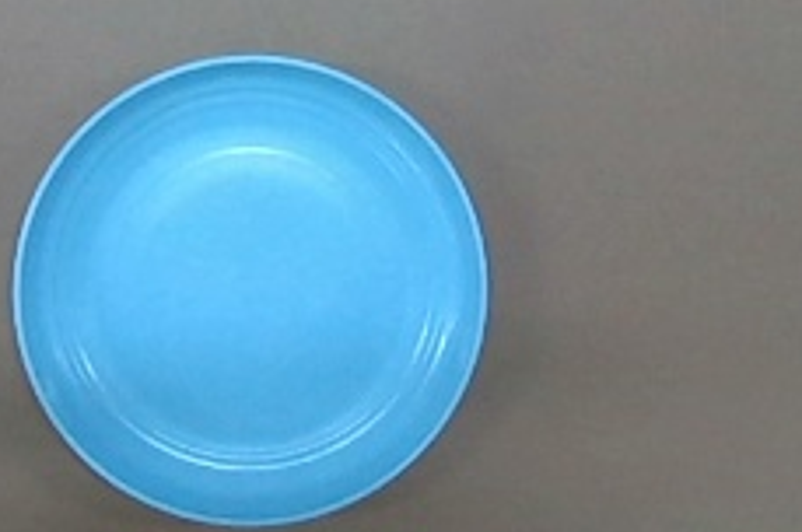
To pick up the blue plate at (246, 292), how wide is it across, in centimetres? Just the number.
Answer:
19.7
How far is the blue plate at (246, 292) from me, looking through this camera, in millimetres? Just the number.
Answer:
583
